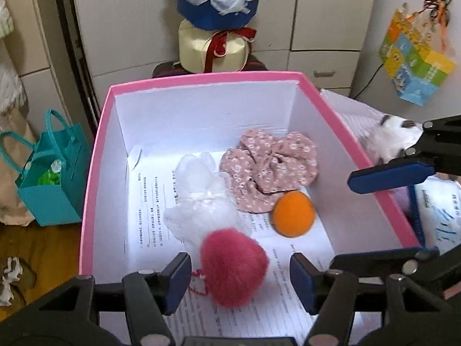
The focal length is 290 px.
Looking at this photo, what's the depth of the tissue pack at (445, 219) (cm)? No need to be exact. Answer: 26
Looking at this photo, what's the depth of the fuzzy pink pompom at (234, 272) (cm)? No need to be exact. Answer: 21
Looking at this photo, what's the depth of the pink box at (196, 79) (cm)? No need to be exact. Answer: 26
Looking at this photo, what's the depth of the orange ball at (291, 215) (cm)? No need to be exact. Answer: 26
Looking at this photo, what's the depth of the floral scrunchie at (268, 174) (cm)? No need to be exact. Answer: 28
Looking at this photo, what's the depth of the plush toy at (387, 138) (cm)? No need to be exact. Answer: 30
